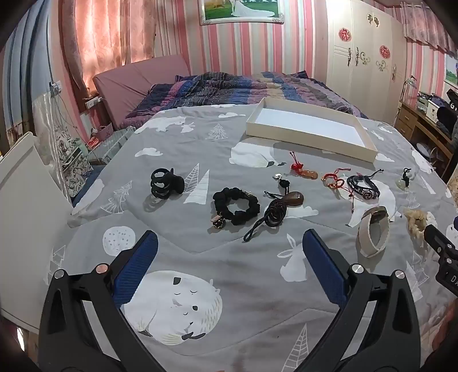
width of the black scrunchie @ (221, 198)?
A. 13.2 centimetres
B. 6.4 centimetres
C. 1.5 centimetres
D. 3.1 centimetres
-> B. 6.4 centimetres
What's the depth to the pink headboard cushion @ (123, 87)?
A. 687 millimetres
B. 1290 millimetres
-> B. 1290 millimetres
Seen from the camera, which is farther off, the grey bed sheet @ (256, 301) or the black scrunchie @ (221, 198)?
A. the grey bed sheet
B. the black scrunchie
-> B. the black scrunchie
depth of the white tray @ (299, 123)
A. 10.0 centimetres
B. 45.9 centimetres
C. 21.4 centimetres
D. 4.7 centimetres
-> B. 45.9 centimetres
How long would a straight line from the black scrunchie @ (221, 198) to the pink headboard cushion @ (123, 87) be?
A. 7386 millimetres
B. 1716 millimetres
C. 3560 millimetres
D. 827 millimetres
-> B. 1716 millimetres
